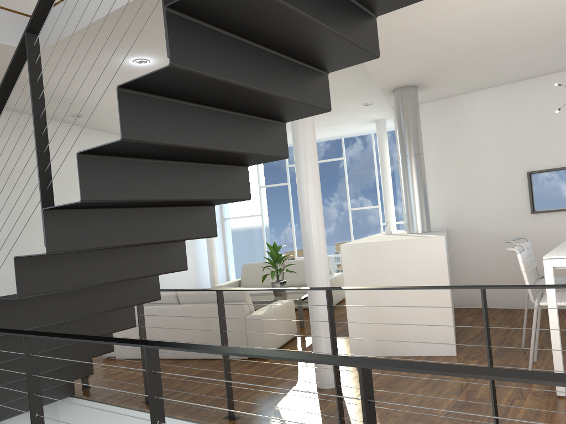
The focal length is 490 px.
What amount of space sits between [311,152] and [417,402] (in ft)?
5.11

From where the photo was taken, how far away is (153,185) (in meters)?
1.92

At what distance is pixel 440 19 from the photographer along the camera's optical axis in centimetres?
303

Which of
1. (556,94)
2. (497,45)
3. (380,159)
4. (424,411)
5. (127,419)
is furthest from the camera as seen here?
(380,159)

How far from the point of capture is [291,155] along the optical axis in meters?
8.45

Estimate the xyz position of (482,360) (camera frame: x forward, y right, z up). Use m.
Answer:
(3.27, 1.33, -0.91)

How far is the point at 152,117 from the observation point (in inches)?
64.0

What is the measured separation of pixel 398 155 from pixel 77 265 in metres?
4.07

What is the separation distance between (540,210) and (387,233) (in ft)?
4.81

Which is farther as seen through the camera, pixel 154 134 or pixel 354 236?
pixel 354 236

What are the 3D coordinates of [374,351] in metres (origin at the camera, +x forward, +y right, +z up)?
(3.62, 0.68, -0.94)

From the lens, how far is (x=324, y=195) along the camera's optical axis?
8276 millimetres

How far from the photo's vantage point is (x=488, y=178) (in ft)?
16.1

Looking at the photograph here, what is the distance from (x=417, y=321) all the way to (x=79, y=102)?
3.67m

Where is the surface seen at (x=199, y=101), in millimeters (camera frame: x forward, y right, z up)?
(1773, -301, 447)

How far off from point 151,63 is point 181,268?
78.4 inches

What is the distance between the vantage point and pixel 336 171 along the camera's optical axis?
8201mm

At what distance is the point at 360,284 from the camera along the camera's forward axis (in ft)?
11.9

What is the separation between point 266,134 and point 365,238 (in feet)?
8.04

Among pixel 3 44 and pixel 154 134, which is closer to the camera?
pixel 154 134

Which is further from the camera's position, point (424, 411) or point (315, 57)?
point (424, 411)

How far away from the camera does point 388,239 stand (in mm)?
3694

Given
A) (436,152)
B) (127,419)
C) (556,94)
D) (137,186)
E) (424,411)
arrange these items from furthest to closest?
1. (436,152)
2. (556,94)
3. (127,419)
4. (424,411)
5. (137,186)
